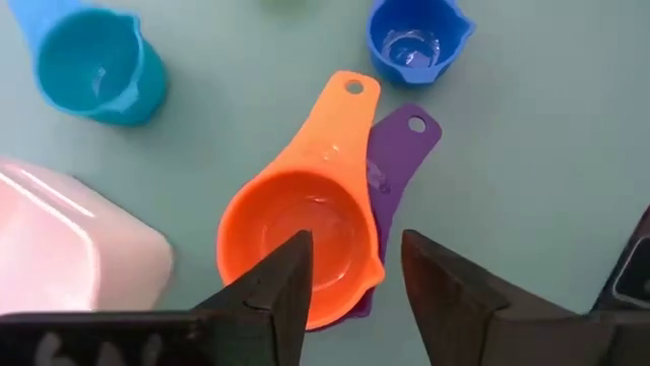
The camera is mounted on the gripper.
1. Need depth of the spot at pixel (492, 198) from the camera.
208 millimeters
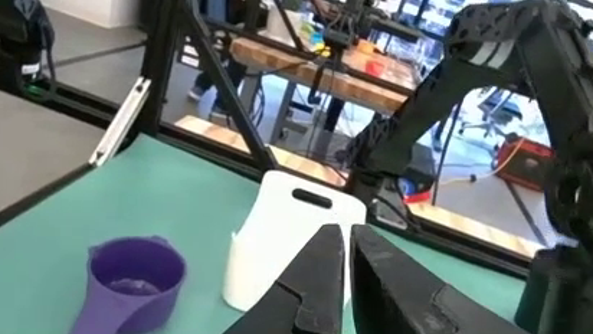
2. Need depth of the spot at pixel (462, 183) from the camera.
3274 millimeters
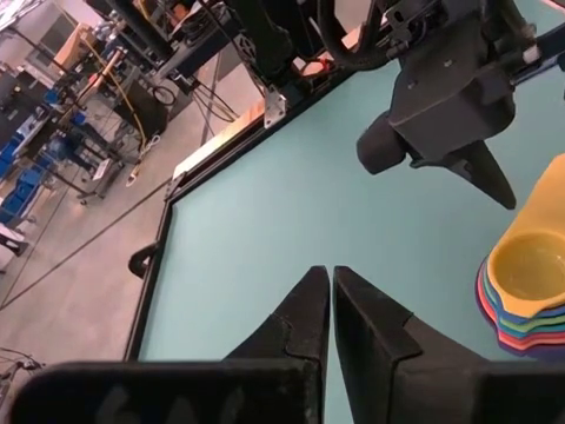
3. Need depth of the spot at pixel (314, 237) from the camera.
489 millimeters
